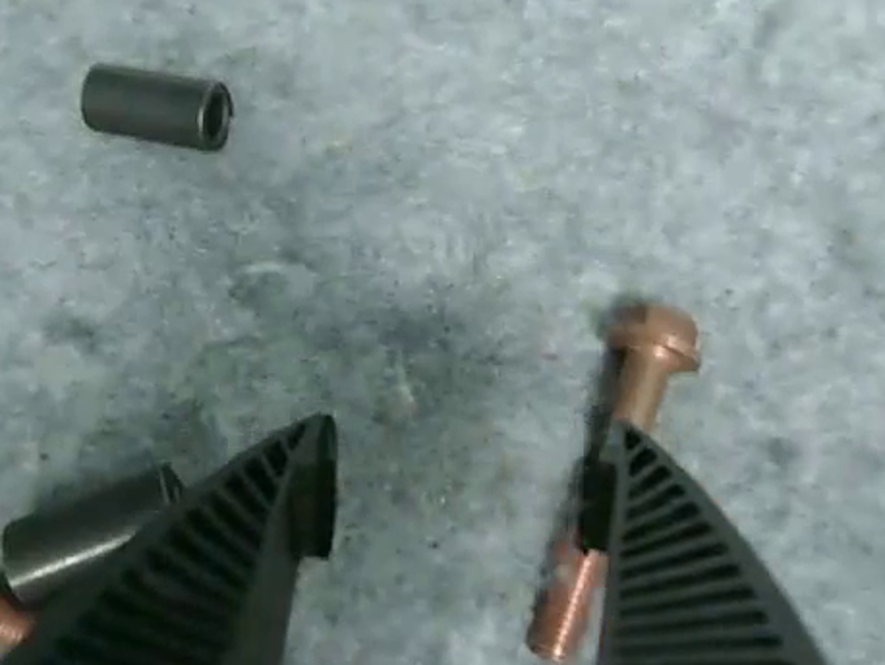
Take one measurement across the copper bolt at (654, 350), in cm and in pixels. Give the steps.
Real span ≈ 2.2 cm
Edge pixels: (652, 305), (658, 409)
Span in the image = √((658 − 652)² + (409 − 305)²) = 104 px
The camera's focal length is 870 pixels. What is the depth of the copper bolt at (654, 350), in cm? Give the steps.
Distance = focal length × real span ÷ span in the image = 870 × 2.2 ÷ 104 = 18.4 cm
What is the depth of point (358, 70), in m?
0.232
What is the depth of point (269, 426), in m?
0.191
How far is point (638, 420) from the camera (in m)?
0.179
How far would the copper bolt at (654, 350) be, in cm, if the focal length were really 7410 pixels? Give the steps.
Distance = focal length × real span ÷ span in the image = 7410 × 2.2 ÷ 104 = 156.8 cm
